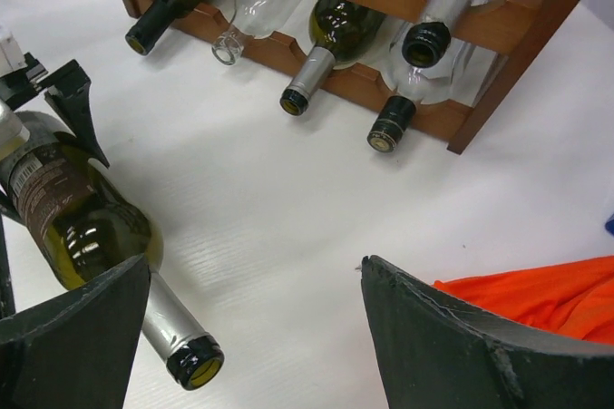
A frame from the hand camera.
How far should I advance the hand so its fingertips are level with the dark wine bottle at (x=141, y=43)? [metres] Answer in JSON.

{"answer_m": 0.338}

How far should I advance the hand so its fingertips are level with the orange cloth at (x=579, y=299)? [metres] Answer in JSON.

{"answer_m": 0.058}

How far should I advance the hand so its fingertips are level with the wine rack at (x=510, y=26)? [metres] Answer in JSON.

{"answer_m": 0.199}

left or right of the gripper, the orange cloth at (x=579, y=299)? Answer in JSON.

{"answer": "right"}

distance left right from fingers to the wine rack at (x=510, y=26)? [metres] Answer in JSON. Use signs: + is right.

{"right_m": 0.180}

Is the dark wine bottle at (x=141, y=43) on the left or right of the gripper as seen in the photo? Answer in JSON.

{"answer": "left"}

